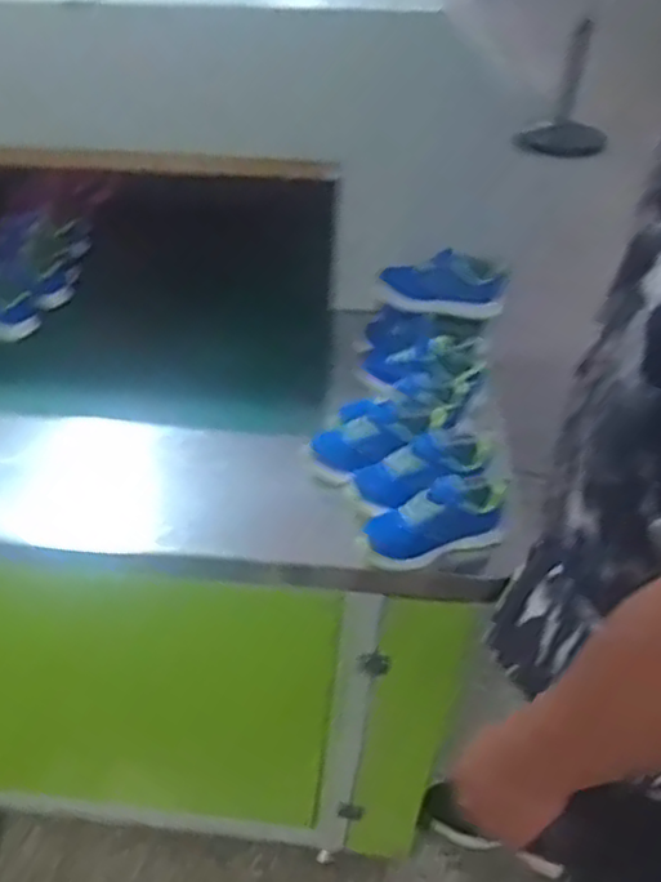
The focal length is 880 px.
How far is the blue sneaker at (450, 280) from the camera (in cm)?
128.4
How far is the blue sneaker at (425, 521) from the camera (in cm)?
100.8
